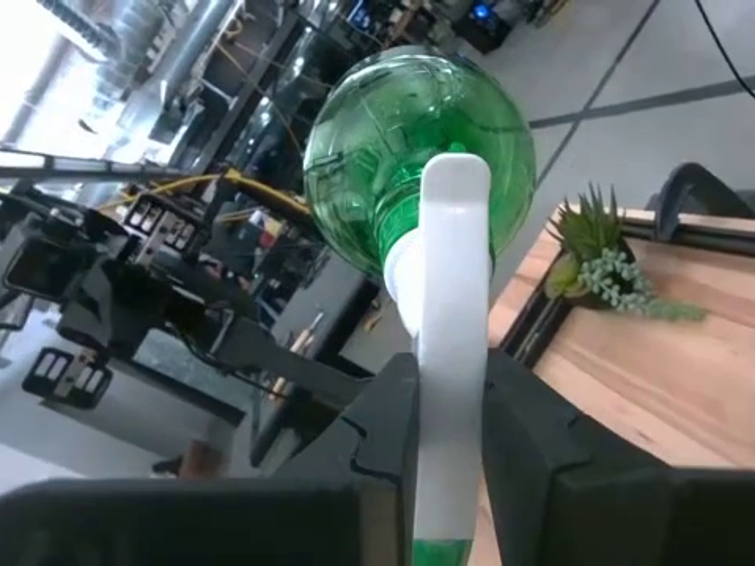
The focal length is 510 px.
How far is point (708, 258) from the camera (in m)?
0.54
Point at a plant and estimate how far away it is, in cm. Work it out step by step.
Position in the image: (587, 228)
Endpoints: (560, 246), (616, 206)
Size in pixels = sqrt((616 - 560)^2 + (246 - 206)^2) = 69 px
Real size ≈ 7.8 cm
Depth = focal length * real size / size in pixels = 510 * 7.8 / 69 = 57.7 cm
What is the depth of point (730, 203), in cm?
59.2
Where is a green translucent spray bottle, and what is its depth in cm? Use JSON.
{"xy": [420, 148], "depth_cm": 16.0}
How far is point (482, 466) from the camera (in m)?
0.10
